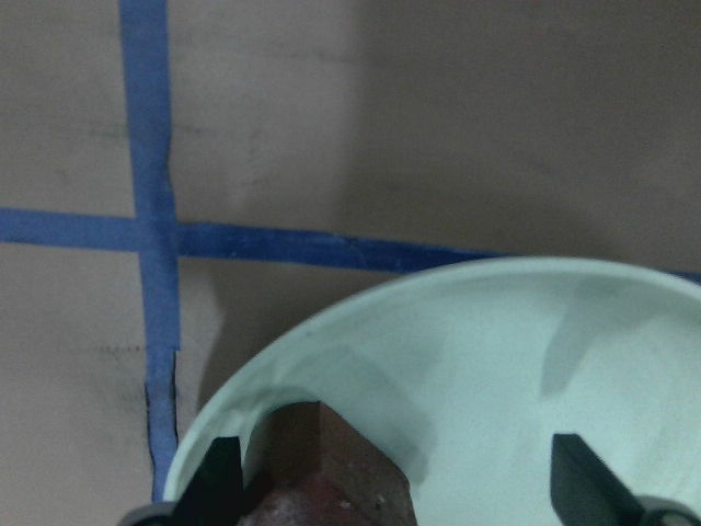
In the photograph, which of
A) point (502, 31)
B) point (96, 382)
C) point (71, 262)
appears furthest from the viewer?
point (96, 382)

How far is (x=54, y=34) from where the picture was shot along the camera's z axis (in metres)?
0.109

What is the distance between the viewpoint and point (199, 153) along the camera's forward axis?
0.124 m

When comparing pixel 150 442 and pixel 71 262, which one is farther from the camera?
pixel 150 442

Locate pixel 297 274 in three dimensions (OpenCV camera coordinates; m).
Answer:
(-0.016, 0.003, 0.141)

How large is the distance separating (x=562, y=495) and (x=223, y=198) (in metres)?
0.120

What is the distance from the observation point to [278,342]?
0.445 ft

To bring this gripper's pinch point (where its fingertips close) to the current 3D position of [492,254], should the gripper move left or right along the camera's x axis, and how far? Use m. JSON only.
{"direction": "right", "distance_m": 0.026}

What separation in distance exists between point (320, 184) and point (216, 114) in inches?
1.17

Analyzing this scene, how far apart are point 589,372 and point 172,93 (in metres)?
0.145

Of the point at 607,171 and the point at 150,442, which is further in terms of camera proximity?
the point at 150,442

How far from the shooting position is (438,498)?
18.8 centimetres

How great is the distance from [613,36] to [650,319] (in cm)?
7.8

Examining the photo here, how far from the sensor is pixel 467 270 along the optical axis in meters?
0.115

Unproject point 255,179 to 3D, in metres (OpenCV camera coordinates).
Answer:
(-0.025, -0.022, 0.128)

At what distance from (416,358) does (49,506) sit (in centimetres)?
14.5

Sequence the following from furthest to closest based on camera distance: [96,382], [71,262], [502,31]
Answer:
[96,382]
[71,262]
[502,31]

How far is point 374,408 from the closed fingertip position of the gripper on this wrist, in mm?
13

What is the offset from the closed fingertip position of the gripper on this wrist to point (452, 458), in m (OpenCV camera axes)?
(0.022, 0.010, 0.018)

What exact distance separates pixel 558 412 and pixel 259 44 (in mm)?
145

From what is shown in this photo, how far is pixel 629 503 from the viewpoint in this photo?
110mm

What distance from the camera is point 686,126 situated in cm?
12.8

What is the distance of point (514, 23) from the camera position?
0.114m

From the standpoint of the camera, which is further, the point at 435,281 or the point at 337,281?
the point at 337,281

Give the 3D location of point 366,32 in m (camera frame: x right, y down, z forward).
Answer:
(0.003, -0.052, 0.113)

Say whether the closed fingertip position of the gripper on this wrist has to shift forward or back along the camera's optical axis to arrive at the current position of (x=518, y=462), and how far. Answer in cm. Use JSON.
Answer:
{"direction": "forward", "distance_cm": 2.1}

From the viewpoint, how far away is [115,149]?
0.401 ft
